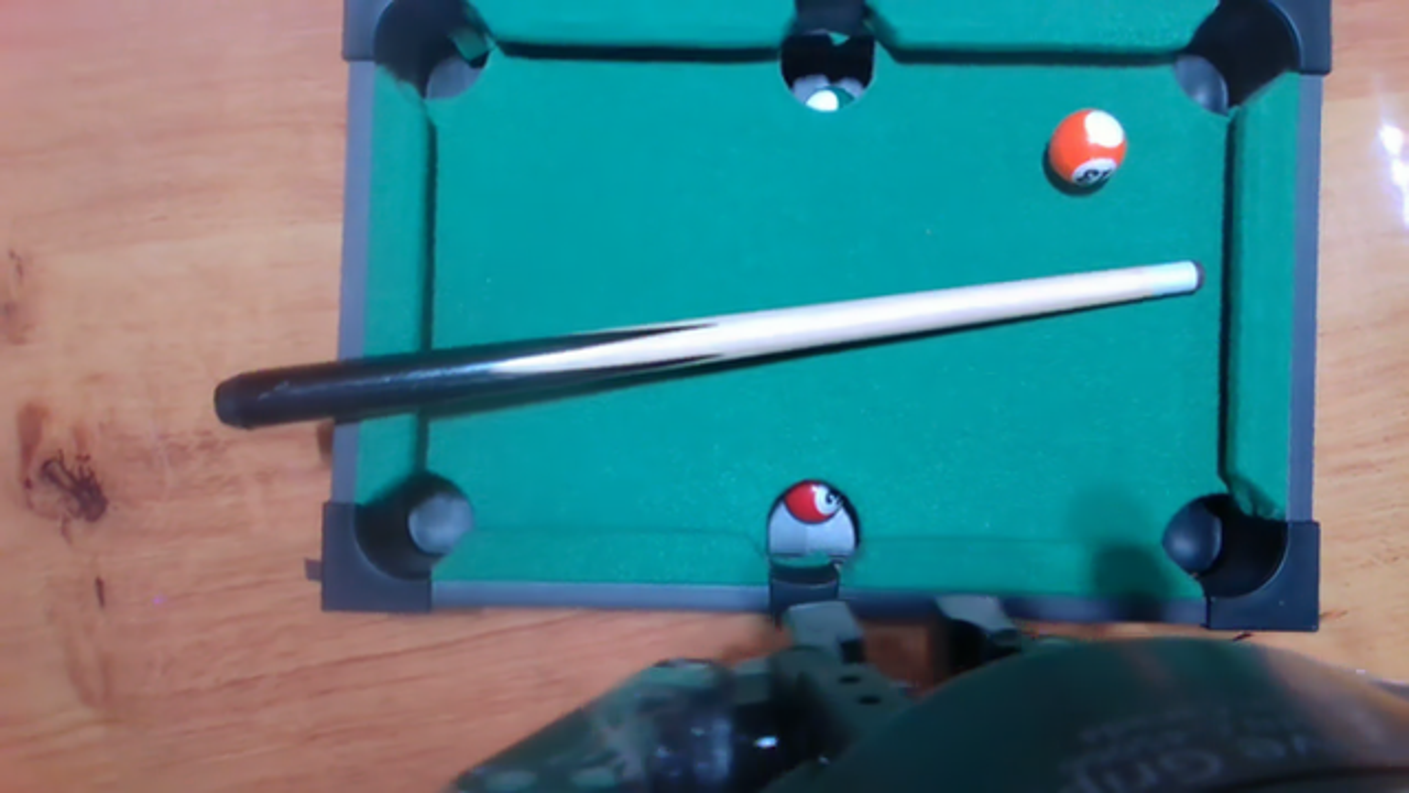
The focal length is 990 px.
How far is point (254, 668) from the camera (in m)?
0.425
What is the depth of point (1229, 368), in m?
0.361
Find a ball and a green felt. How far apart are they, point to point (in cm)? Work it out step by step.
Ball: at (1084, 150), depth ≈ 34.7 cm
Green felt: at (643, 194), depth ≈ 37.3 cm
Gap in the image plane ≈ 15.5 cm
Depth gap = 37.3 − 34.7 = 2.6 cm
Straight-line distance = √(gap in the image plane² + depth gap²) = √(15.5² + 2.6²) = 15.7 cm
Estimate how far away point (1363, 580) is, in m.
0.419
